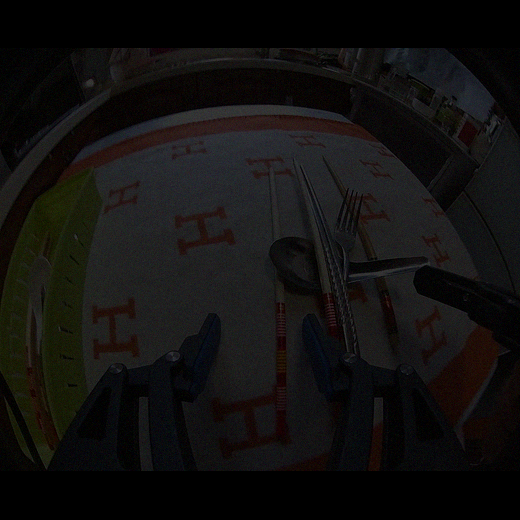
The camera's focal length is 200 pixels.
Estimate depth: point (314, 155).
About 23.1 cm.
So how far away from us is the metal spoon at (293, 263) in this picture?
About 14.1 cm.
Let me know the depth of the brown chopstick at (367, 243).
About 16.1 cm.
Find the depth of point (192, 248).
About 15.1 cm.
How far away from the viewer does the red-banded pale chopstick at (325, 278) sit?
About 13.3 cm.
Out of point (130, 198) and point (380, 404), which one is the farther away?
Point (130, 198).
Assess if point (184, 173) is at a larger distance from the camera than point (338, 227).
Yes.
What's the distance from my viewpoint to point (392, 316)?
About 12.8 cm.
